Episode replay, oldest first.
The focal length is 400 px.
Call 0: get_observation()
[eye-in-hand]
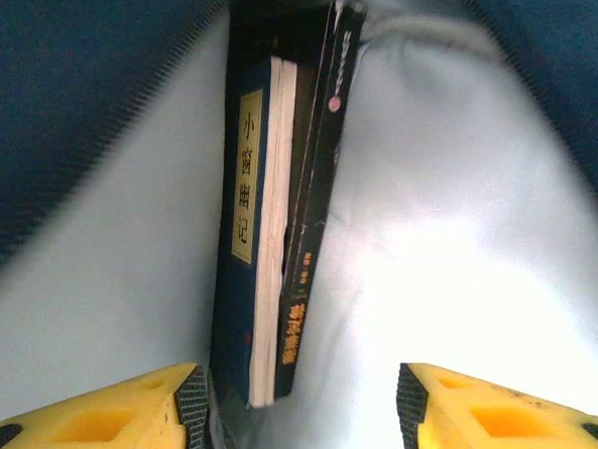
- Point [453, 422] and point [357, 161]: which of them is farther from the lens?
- Point [357, 161] is deeper.
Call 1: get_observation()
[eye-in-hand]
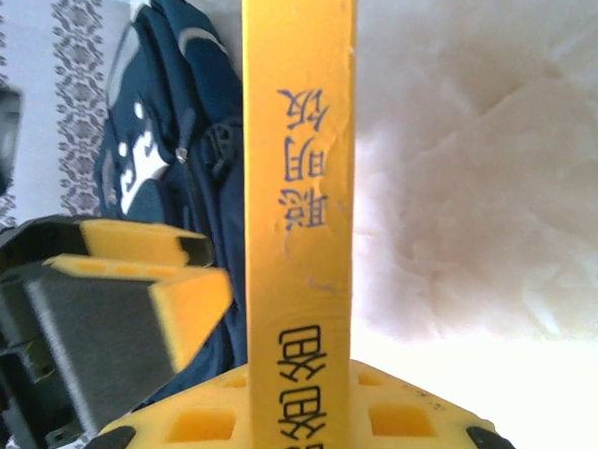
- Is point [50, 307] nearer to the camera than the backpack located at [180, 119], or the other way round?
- Looks like point [50, 307].
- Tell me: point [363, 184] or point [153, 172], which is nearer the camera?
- Point [363, 184] is the nearer one.
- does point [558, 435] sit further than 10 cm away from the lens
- yes
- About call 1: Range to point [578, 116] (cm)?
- Somewhere near 13.8 cm.
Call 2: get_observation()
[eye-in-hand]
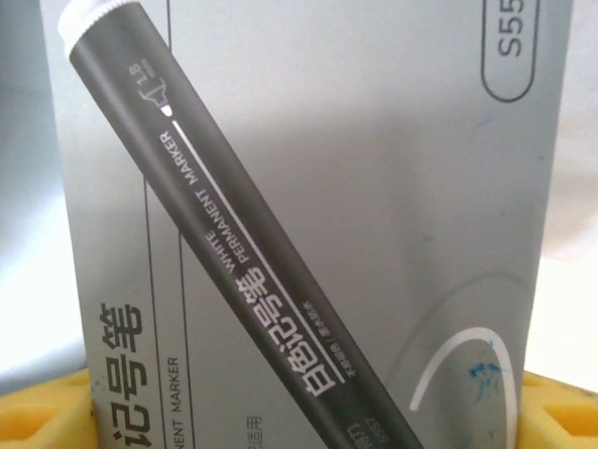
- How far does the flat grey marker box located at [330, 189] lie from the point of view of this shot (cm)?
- I'd say 6.7 cm.
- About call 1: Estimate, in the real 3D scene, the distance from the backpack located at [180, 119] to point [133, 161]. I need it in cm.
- Roughly 10.2 cm in a straight line.
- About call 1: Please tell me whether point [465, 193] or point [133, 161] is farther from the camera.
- The farther one is point [133, 161].
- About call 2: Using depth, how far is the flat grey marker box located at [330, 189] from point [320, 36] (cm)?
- Around 2.4 cm, point to point.
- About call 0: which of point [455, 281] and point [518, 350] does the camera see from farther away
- I think point [455, 281].
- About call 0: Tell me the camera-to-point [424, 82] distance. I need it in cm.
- About 17.5 cm.
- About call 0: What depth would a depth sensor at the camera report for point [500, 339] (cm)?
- Around 15.0 cm.
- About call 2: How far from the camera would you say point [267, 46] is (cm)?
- It's roughly 6.2 cm from the lens.
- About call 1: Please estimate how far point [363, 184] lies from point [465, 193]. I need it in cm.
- My estimate is 6.4 cm.
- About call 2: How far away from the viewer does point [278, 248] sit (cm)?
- Maybe 6.8 cm.
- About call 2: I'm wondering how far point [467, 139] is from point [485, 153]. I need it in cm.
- Looks like 0.4 cm.
